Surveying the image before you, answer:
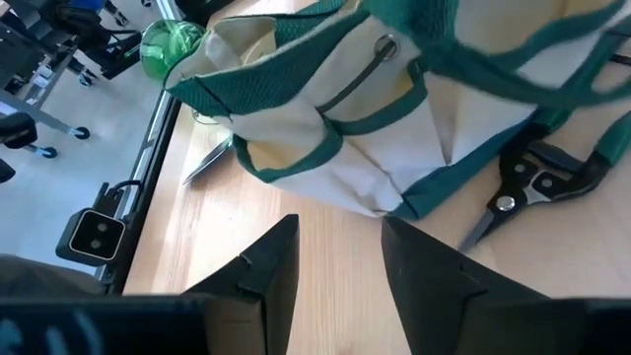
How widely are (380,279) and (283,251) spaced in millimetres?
133

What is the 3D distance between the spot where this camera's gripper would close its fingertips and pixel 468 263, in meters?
0.045

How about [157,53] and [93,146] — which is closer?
[157,53]

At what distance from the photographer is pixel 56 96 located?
3296 mm

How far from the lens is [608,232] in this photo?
0.488 feet

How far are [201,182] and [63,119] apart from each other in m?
3.760

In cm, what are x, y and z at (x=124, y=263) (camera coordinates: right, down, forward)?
(-19.6, 9.2, 32.9)

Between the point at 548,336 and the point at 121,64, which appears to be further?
the point at 121,64

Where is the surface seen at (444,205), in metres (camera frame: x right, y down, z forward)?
(0.079, 0.018, 0.194)

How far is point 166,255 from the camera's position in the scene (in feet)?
0.999

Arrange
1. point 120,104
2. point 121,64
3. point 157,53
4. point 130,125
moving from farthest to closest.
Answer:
1. point 120,104
2. point 130,125
3. point 121,64
4. point 157,53

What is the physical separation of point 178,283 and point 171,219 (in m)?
0.077

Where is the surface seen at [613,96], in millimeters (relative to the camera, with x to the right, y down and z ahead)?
(164, -43, 174)

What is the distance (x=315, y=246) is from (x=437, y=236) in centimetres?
8.3

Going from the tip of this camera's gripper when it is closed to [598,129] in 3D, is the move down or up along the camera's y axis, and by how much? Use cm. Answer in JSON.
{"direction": "up", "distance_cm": 4.3}

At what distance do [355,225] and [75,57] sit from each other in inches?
182.82

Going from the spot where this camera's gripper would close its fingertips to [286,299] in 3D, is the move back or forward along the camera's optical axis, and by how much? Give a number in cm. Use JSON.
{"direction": "back", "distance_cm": 3.1}

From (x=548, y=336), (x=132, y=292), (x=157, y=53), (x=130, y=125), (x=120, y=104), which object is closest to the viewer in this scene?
(x=548, y=336)

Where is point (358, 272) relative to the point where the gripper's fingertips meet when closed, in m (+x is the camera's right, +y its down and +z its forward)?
(0.018, 0.043, 0.091)

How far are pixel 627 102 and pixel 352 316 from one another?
0.191 meters

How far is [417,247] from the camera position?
0.080 meters

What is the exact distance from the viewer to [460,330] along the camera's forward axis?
6.1cm

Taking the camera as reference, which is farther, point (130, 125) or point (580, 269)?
point (130, 125)

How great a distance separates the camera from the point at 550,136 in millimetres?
181

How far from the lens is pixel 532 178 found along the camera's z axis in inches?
6.64

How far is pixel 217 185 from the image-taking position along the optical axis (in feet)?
1.037

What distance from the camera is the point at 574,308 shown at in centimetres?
3.8
